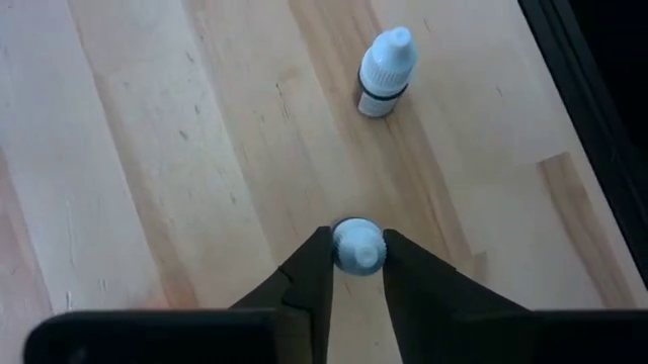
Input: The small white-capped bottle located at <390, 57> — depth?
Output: ~3.8 inches
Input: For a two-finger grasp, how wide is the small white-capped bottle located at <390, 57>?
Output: ~0.7 inches
